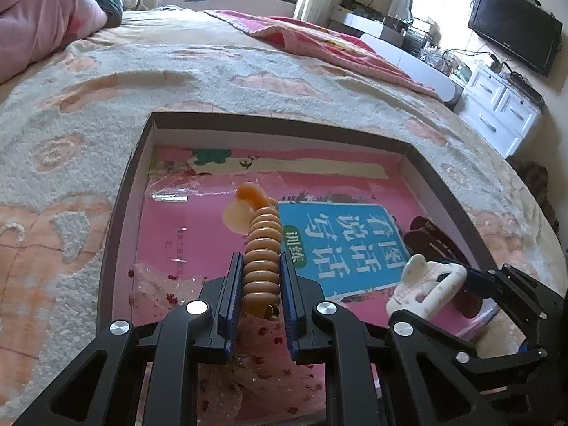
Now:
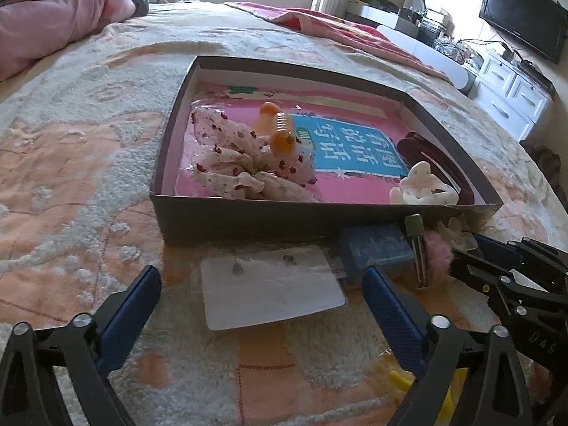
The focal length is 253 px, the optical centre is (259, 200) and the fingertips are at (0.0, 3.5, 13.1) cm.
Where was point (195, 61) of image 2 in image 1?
[150, 118]
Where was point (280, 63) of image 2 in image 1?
[260, 117]
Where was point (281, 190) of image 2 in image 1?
[262, 390]
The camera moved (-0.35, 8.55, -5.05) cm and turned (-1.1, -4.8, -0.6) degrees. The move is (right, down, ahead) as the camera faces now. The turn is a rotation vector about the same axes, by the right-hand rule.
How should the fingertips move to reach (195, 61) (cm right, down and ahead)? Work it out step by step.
In image 1: (150, 118)
Lens distortion: too large to triangulate
Estimated depth ≈ 24.0 cm
Right of the camera ≈ -7.1 cm
Down from the camera ≈ -15.2 cm
From the fingertips = (right, down, depth) − fingertips = (-7.1, -15.2, 24.0) − (0.0, 3.5, 13.1) = (-7.1, -18.7, 10.9) cm
If I closed now, would that point be between the fingertips? no
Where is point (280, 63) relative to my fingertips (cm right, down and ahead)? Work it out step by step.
In image 1: (260, 117)
Lens distortion: too large to triangulate
Estimated depth ≈ 27.6 cm
Right of the camera ≈ 2.5 cm
Down from the camera ≈ -16.7 cm
From the fingertips = (right, down, depth) − fingertips = (2.5, -16.7, 27.6) − (0.0, 3.5, 13.1) = (2.5, -20.2, 14.5) cm
If I closed now, would that point be between the fingertips? no
